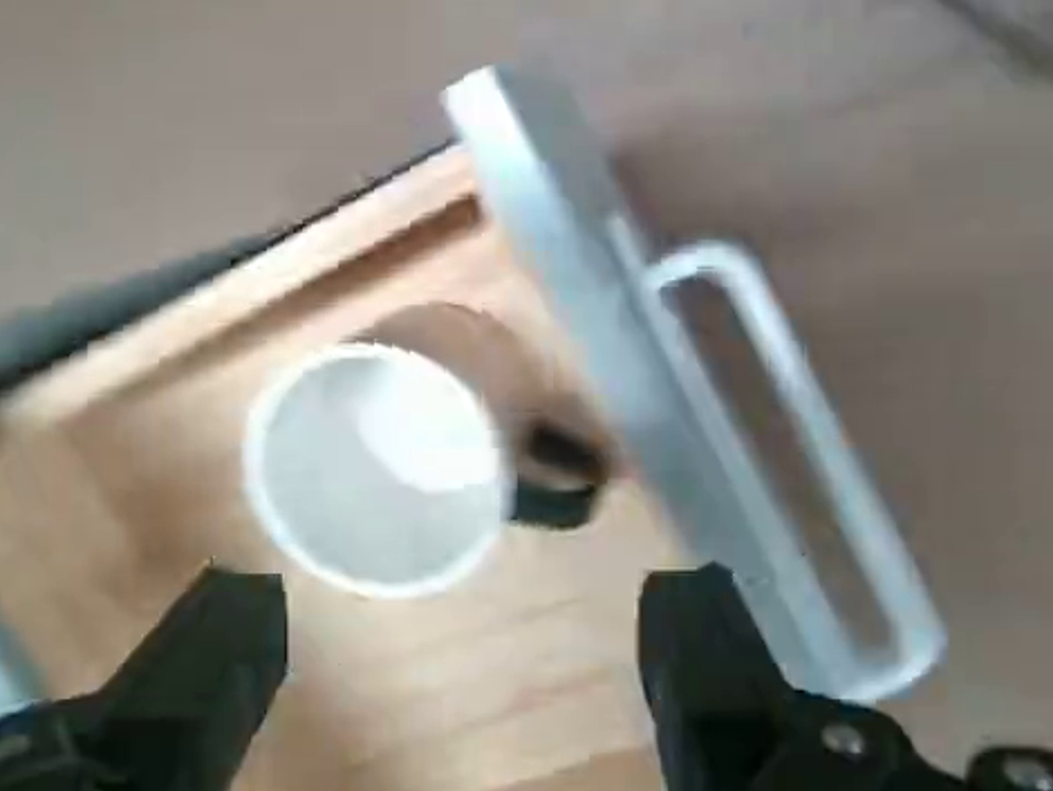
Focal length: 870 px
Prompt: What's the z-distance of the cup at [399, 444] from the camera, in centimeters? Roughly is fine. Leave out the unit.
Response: 37

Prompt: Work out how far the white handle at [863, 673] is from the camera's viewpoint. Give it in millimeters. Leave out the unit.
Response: 287

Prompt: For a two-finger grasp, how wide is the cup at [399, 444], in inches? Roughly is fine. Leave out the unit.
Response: 5

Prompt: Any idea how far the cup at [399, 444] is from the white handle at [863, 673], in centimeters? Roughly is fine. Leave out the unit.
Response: 20

